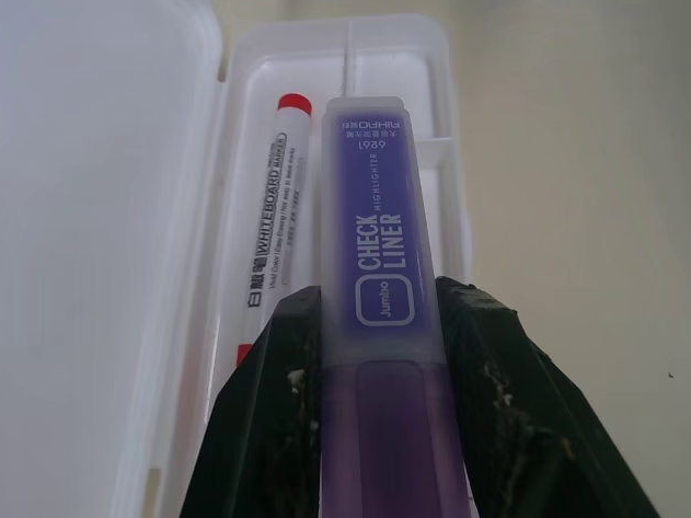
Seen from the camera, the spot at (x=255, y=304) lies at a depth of 5.5 in.
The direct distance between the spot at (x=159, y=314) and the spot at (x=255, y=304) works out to 1.3 in.
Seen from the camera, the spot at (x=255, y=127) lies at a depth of 6.8 in.
